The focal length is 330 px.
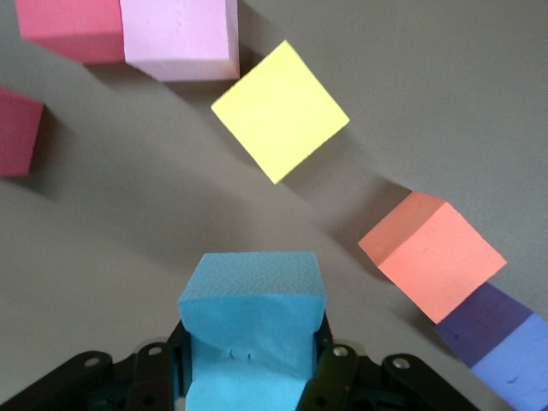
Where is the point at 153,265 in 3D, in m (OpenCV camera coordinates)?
(-0.105, 0.048, 0.283)

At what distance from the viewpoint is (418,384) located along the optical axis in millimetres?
96

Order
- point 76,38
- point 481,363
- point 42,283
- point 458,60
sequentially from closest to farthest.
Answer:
1. point 76,38
2. point 481,363
3. point 458,60
4. point 42,283

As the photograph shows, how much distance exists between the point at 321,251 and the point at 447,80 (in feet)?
0.544

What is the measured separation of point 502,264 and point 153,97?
0.910 feet

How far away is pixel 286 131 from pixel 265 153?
0.018 meters

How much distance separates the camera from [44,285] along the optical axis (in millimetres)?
287

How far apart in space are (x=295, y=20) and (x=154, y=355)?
241 mm

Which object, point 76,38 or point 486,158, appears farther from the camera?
point 486,158

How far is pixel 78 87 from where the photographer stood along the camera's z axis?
10.14 inches

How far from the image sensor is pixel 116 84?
0.843 ft

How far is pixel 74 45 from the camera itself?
21.4 cm

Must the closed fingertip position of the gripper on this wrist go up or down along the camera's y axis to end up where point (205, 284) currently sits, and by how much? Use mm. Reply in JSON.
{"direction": "up", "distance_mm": 32}

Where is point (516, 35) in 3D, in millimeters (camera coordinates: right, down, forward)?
(180, -130, 248)

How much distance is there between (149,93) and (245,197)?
0.361 feet

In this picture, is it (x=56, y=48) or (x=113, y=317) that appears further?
(x=113, y=317)

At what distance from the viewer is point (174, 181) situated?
270 mm

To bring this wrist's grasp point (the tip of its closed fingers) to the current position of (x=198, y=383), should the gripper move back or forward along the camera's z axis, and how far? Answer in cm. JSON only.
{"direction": "back", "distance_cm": 3.1}

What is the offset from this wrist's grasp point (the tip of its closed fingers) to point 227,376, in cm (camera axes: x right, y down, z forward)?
(-0.9, 0.5, -3.2)

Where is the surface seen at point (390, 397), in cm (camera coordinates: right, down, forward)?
(3.5, 5.8, 10.2)

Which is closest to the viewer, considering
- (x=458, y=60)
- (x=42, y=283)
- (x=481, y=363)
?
(x=481, y=363)

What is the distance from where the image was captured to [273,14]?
247 millimetres

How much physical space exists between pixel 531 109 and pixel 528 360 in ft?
0.610

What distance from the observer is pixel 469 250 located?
0.215 metres

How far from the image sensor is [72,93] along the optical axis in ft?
0.848

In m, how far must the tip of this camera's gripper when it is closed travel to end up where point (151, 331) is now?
0.171
